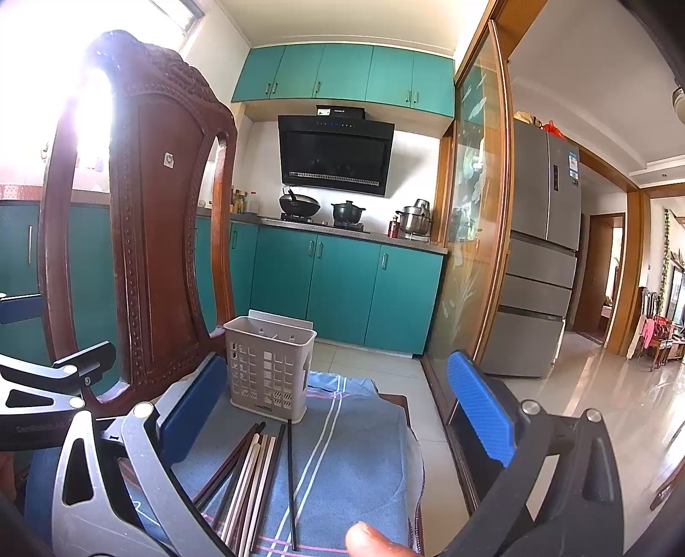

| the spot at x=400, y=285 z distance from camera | 1674 mm. |
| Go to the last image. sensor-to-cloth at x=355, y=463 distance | 308 mm. |
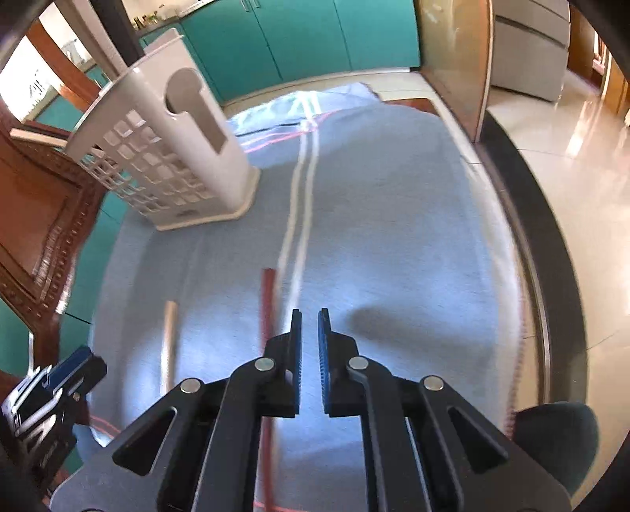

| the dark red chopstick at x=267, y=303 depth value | 153 mm. |
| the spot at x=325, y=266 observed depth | 153 mm. |
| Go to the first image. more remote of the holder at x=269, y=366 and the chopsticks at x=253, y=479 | The holder. |
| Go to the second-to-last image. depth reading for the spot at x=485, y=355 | 1489 mm. |
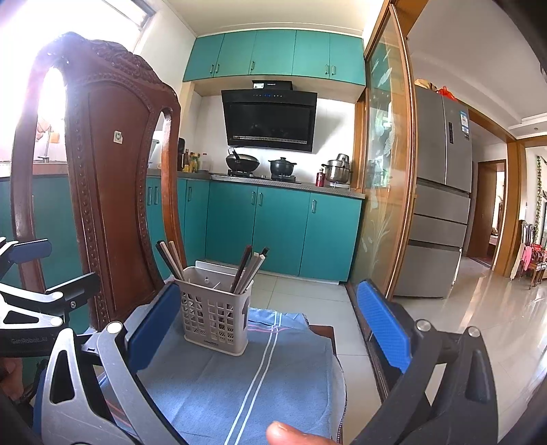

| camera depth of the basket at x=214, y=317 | 349 mm. |
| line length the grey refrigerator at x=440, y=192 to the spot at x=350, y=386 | 1517 mm. |
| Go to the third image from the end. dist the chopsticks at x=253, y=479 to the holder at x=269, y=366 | 177 mm. |
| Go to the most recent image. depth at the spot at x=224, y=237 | 1760 mm. |
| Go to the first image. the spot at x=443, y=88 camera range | 1514 mm. |
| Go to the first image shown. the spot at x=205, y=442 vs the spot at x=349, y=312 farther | The spot at x=349, y=312. |
